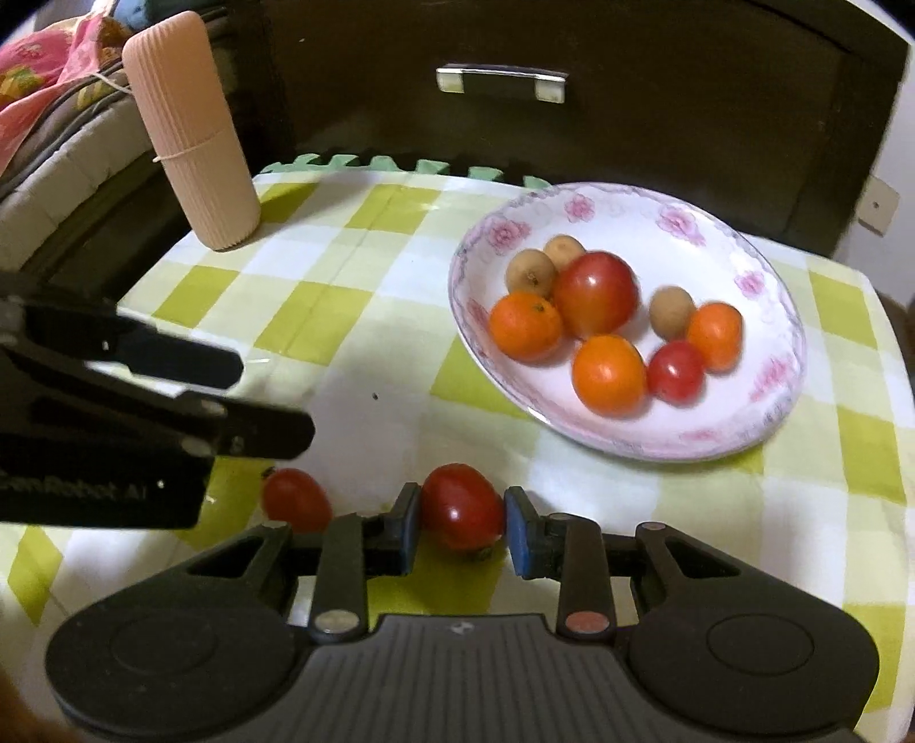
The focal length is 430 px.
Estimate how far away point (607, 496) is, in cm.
16.9
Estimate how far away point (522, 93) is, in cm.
23.4
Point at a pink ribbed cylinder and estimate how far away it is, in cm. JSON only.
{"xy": [193, 138], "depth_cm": 19.8}
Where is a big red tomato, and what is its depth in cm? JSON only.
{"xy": [596, 293], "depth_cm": 17.7}
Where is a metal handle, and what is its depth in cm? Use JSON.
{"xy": [501, 80], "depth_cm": 23.0}
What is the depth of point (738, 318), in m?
0.167
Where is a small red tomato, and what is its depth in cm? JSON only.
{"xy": [461, 506], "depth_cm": 13.3}
